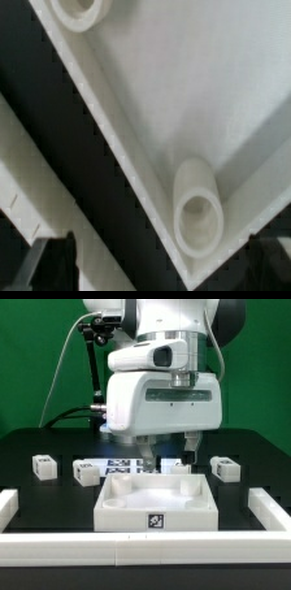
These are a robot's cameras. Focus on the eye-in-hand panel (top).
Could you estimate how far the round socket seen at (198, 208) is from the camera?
16.4 cm
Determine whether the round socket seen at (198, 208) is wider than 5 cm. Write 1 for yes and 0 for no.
0
